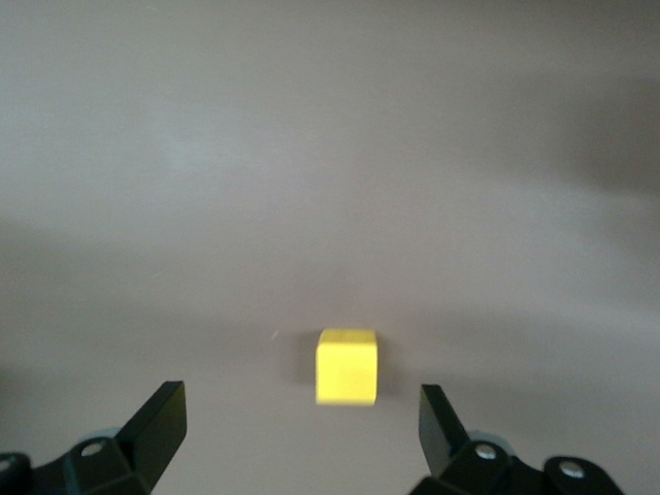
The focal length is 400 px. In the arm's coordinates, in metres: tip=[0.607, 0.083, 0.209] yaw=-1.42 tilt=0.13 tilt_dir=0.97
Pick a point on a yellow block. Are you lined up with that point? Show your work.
Yellow block: at (347, 351)
Going straight down, the gripper lands at: (340, 305)
Offset right in the picture ≈ 0.008 m
Offset up in the picture ≈ -0.028 m
Picture right, in the arm's axes = (cos(yaw), sin(yaw)) = (cos(-1.42), sin(-1.42)) = (0.150, -0.989)
Picture up, in the arm's axes = (-sin(yaw), cos(yaw)) = (0.989, 0.150)
Move = offset right × picture right + offset up × picture up = 0.008 × (0.150, -0.989) + (-0.028) × (0.989, 0.150) = (-0.026, -0.012) m
Target = tip + move = (0.607, 0.083) + (-0.026, -0.012) = (0.581, 0.071) m
Length of the move = √((-0.026)² + (-0.012)²) = 0.029 m
Lined up (within 0.02 m)? 0.029 ≥ 0.02, so no
